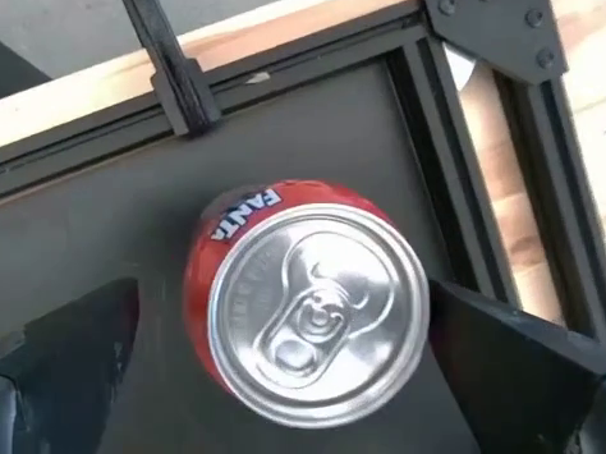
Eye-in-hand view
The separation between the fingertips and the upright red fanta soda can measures 14 millimetres.
